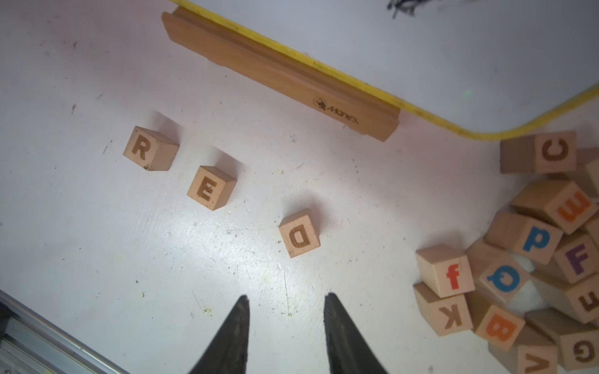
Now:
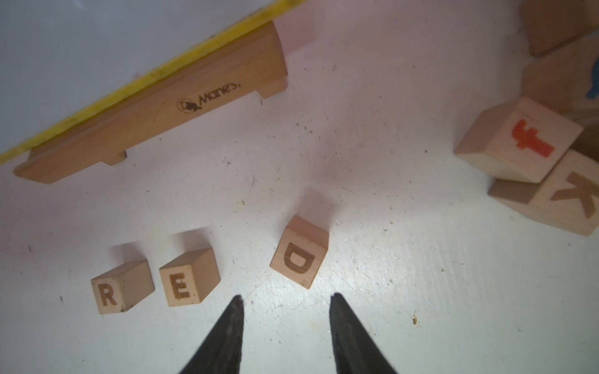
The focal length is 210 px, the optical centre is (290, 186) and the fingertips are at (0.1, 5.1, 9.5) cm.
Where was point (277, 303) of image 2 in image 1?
[252, 249]
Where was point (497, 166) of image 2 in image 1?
[429, 275]
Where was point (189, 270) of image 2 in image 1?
[222, 185]
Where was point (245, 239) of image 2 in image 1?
[264, 195]
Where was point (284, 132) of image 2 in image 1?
[341, 156]
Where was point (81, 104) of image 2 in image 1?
[253, 27]
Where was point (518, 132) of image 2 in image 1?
[451, 268]
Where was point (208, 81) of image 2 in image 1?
[345, 106]
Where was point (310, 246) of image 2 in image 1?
[312, 236]
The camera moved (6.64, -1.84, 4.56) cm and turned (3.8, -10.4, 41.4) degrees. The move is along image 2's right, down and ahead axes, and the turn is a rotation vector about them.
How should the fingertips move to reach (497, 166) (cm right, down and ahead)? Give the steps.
Same point in image 1: (429, 275)
Lens distortion: small, but non-square pixels can throw off triangulation
Estimated depth ≈ 11.8 cm
Right of the camera = (x − centre x) × depth / focal length = (497 − 290) × 11.8 / 210 = 11.6 cm
Down from the camera = (y − centre y) × depth / focal length = (166 − 186) × 11.8 / 210 = -1.1 cm
Offset = (right, down, depth) − fingertips = (11.6, -1.1, 11.8) − (0.1, 5.1, 9.5) = (11.5, -6.2, 2.3) cm
Would closing now pinch that exact spot? no
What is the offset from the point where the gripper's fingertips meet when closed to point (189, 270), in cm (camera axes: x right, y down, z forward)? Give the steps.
Same point in image 1: (222, 185)
Lens distortion: small
Corrected for the turn = (222, 185) rotated by (-3.8, 10.4, -41.4) degrees = (279, 229)
Shift in x = 279 − 189 = 90 px
Pixels from centre = 279 − 290 = -11 px
Depth = (focal length × move right − pixels from centre × move ahead) / shift = (210 × 6.64 − (-11) × 4.56) / 90 = (1394.4 − (-50.16)) / 90 = 1444.56 / 90 = 16.1 cm
Right of the camera ≈ -7.7 cm
Down from the camera ≈ 6.0 cm
Offset = (right, down, depth) − fingertips = (-7.7, 6.0, 16.1) − (0.1, 5.1, 9.5) = (-7.8, 0.9, 6.6) cm
Would closing now pinch that exact spot? no
